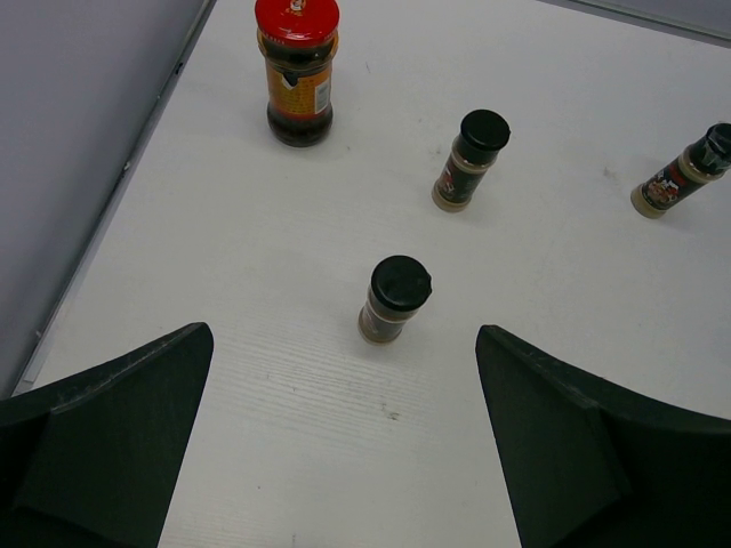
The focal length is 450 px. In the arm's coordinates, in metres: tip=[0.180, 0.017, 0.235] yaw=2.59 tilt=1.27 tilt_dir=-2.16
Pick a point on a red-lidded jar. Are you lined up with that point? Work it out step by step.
Red-lidded jar: at (298, 29)
Going straight down, the gripper lands at: (323, 409)
Error right in the picture ≈ -0.032 m
Error up in the picture ≈ 0.267 m
Picture right, in the arm's axes = (cos(yaw), sin(yaw)) = (cos(2.59), sin(2.59)) = (-0.852, 0.524)
Picture up, in the arm's axes = (-sin(yaw), cos(yaw)) = (-0.524, -0.852)
Move = error right × picture right + error up × picture up = -0.032 × (-0.852, 0.524) + 0.267 × (-0.524, -0.852) = (-0.113, -0.244) m
Target = tip + move = (0.180, 0.017) + (-0.113, -0.244) = (0.067, -0.227) m
Distance to move = √((-0.113)² + (-0.244)²) = 0.269 m
Lined up (within 0.02 m)? 0.269 ≥ 0.02, so no
